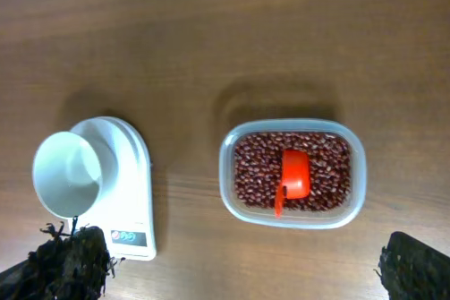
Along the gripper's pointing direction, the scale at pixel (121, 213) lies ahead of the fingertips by 11.1 inches.
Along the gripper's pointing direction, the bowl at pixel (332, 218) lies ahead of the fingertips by 7.0 inches.
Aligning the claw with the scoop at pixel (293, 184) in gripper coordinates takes 1.9 inches to the right and 4.4 inches down.
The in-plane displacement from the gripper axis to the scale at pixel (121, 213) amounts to 7.8 inches to the left and 8.6 inches down.
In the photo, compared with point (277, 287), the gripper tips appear higher.
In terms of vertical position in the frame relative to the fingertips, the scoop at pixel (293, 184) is further up.
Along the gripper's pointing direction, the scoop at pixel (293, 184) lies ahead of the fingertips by 8.0 inches.
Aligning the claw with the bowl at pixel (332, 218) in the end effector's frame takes 3.5 inches to the right and 5.5 inches down.
